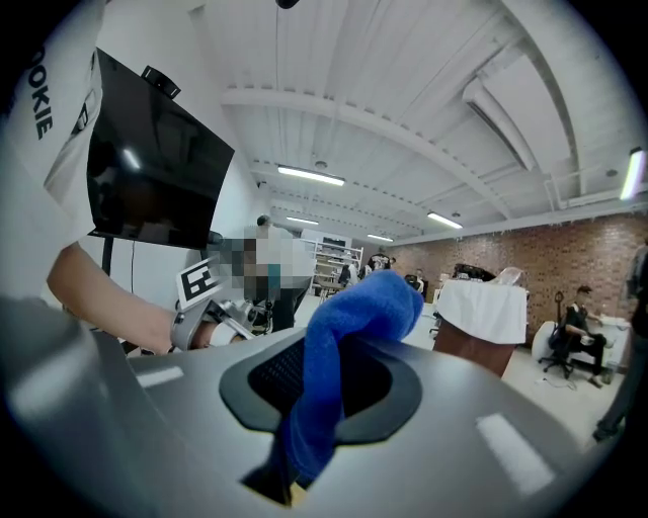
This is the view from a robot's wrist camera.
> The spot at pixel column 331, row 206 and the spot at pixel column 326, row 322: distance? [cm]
481.3 cm.
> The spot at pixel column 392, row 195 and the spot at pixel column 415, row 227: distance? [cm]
214.4 cm.
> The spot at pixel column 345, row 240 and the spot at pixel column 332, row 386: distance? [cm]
484.6 cm.
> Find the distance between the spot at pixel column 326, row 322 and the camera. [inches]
3.2 in.
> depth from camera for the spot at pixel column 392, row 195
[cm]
342.8 cm.
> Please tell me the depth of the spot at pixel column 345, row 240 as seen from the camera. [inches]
190.8 in.
